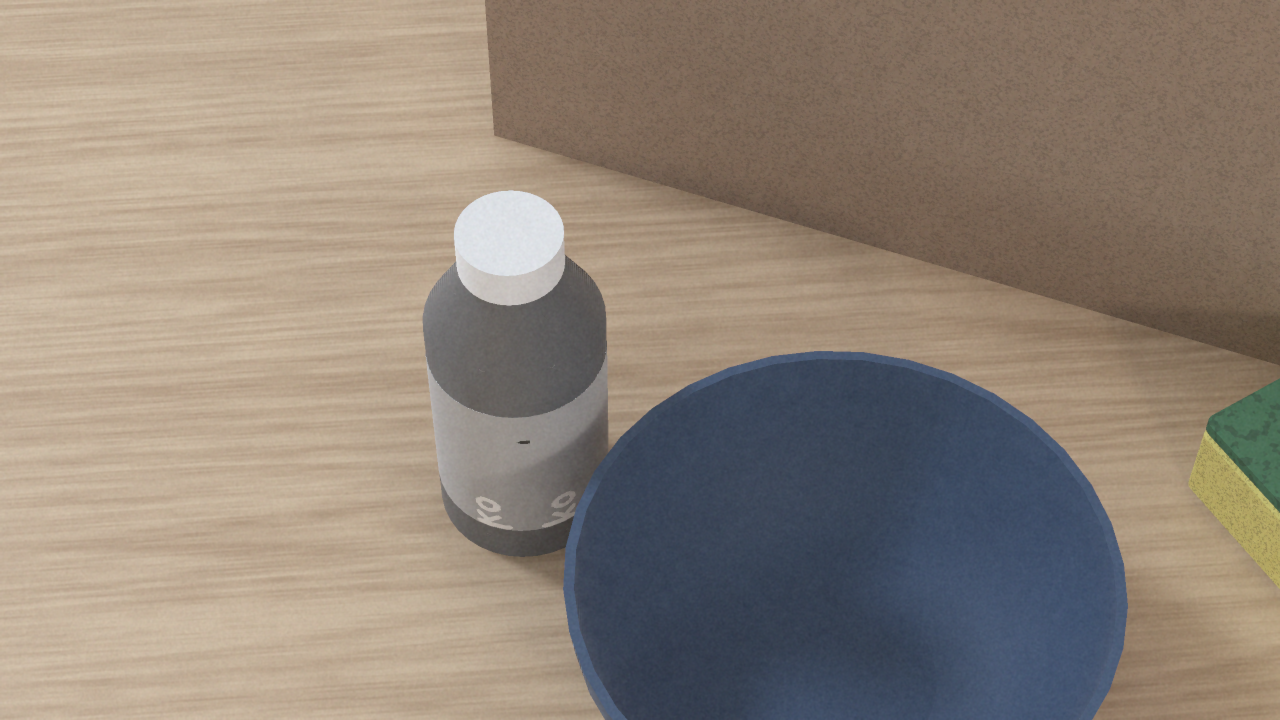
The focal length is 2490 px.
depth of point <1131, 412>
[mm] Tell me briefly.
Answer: From the lens, point <1131, 412> is about 796 mm away.
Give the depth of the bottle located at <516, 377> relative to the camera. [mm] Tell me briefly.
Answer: The camera is separated from the bottle located at <516, 377> by 692 mm.
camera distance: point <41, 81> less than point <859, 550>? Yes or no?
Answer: no
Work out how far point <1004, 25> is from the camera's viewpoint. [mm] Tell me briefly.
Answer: The estimated depth of point <1004, 25> from the camera is 735 mm.
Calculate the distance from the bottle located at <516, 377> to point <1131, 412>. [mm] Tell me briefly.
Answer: The direct distance between the bottle located at <516, 377> and point <1131, 412> works out to 218 mm.
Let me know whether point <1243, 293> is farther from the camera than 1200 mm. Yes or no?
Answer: no
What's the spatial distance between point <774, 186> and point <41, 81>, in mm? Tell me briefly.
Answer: The estimated distance from point <41, 81> to point <774, 186> is 264 mm.
